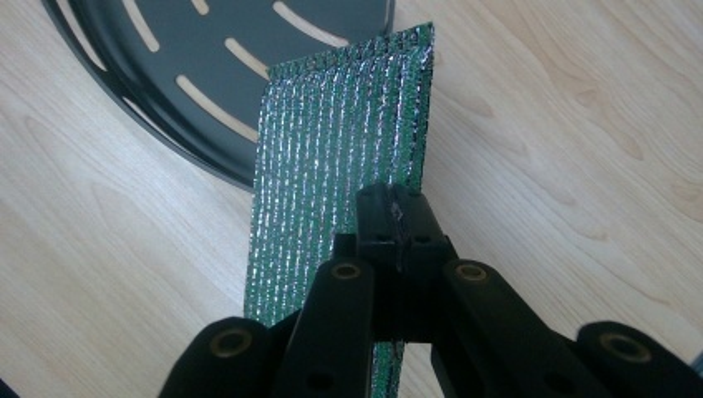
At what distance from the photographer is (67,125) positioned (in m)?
0.232

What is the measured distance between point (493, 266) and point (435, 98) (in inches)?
4.76

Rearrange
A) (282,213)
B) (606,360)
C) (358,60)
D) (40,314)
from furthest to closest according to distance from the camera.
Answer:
(40,314) → (282,213) → (358,60) → (606,360)

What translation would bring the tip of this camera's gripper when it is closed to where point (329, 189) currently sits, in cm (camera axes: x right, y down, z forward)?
(-1.8, -1.0, 3.3)

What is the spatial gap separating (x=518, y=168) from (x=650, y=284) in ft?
0.415

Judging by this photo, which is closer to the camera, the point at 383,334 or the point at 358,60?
the point at 383,334

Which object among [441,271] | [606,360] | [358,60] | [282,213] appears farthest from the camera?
[282,213]

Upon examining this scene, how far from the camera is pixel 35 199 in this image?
0.757 ft

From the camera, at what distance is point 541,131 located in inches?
9.74

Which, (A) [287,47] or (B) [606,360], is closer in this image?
(B) [606,360]

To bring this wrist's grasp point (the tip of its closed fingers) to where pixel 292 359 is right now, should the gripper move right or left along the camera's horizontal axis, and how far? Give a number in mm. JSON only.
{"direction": "left", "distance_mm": 17}

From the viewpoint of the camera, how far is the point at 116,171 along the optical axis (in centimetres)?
23.3

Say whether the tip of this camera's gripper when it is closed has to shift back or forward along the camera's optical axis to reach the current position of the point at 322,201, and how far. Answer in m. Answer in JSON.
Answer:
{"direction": "forward", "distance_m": 0.036}

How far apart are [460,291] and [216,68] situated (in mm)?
225

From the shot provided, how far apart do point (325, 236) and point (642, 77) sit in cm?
26.0

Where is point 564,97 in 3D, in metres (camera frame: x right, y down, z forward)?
(0.148, -0.070, 0.248)

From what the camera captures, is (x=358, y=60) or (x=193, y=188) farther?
(x=193, y=188)

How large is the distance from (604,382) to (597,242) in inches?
9.41

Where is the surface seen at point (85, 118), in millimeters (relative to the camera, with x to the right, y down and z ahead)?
(-172, -52, 232)

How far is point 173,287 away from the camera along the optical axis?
235mm

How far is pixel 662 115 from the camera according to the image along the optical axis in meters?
0.252

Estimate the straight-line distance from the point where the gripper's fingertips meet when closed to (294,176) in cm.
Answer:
6.3

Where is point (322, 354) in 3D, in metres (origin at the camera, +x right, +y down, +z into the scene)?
(-0.004, 0.023, 0.052)

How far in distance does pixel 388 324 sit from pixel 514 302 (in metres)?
0.029

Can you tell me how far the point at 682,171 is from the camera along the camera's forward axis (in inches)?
9.95

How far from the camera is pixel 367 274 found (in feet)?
0.239

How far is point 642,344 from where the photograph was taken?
56mm
